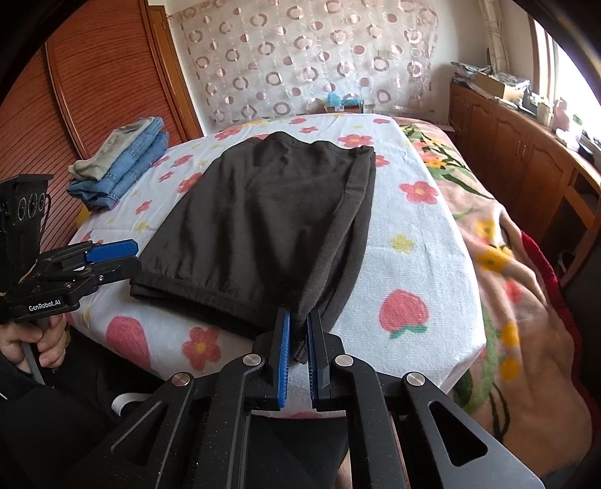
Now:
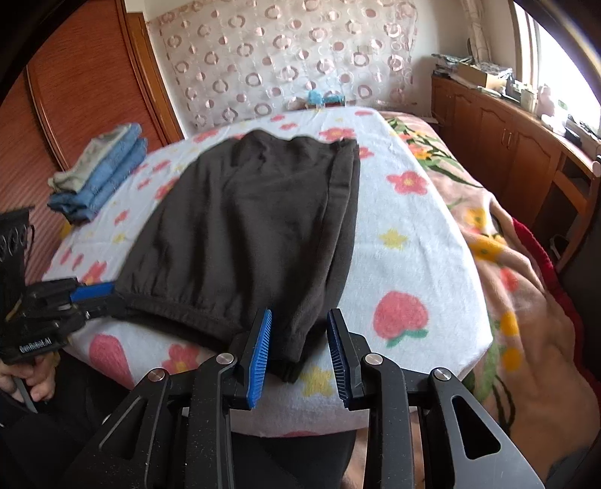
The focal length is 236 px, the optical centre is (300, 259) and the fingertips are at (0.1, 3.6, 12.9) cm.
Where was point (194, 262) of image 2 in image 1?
[219, 253]
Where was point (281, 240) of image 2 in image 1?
[300, 238]
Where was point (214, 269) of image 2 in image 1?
[238, 259]
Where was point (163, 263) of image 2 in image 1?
[188, 250]
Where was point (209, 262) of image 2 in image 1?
[233, 253]
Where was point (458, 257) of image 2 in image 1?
[460, 263]
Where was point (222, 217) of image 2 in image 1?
[246, 214]
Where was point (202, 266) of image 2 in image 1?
[227, 256]
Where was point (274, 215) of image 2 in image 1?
[294, 215]
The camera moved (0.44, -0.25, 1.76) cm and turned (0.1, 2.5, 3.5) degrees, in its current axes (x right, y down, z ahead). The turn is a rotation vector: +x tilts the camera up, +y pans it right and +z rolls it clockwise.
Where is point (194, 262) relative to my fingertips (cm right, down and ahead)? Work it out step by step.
In image 1: (219, 253)
Lens distortion: too large to triangulate
Estimated depth: about 16.0 cm
Right of the camera: about -7.7 cm
Down from the camera: about 0.2 cm
Offset = (right, down, depth) - fingertips = (-7.7, 0.2, 16.0) - (0.1, 3.6, 12.9) = (-7.8, -3.4, 3.1) cm
Between the fingers? no
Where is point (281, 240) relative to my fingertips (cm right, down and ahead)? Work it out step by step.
In image 1: (300, 238)
Lens distortion: small
With the camera's turn undone = (300, 238) rotated by (-0.1, -2.5, -3.5) degrees = (288, 239)
Shift in x = 288 - 281 = 7 px, too small to triangulate
Estimated depth: about 15.9 cm
Right of the camera = (x - centre x) * depth / focal length = (281 - 300) * 15.9 / 236 = -1.3 cm
Down from the camera = (y - centre y) * depth / focal length = (240 - 259) * 15.9 / 236 = -1.3 cm
Offset = (right, down, depth) - fingertips = (-1.3, -1.3, 15.9) - (0.1, 3.6, 12.9) = (-1.4, -4.9, 3.0) cm
Between the fingers? no
